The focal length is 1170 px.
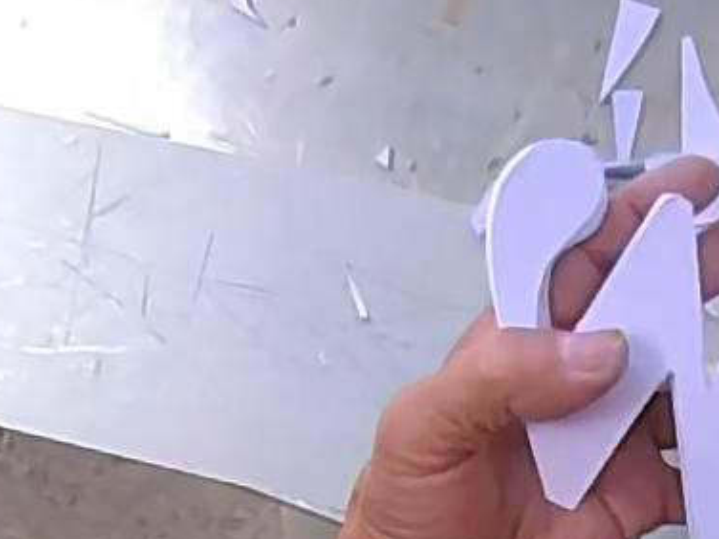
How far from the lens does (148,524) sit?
131.1 centimetres

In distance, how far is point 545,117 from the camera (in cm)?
49.7

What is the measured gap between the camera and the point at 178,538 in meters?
1.313

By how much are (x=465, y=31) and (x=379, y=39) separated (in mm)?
38

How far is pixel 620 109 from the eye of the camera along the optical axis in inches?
19.22

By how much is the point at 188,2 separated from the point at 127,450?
19.9cm

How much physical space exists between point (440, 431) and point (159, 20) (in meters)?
0.304

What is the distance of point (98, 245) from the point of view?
1.741ft

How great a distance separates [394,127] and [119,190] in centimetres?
12.5

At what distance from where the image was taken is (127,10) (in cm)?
54.4

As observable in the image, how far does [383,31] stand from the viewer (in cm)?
51.8

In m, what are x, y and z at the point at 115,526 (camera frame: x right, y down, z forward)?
(-0.268, 0.288, 1.313)

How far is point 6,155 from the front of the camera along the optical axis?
21.27 inches

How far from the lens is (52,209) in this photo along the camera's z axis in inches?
21.06

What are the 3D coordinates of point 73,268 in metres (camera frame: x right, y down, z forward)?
(-0.123, 0.001, 0.529)

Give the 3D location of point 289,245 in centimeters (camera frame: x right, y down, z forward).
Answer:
(-2.9, -0.9, 51.4)

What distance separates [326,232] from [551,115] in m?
0.109
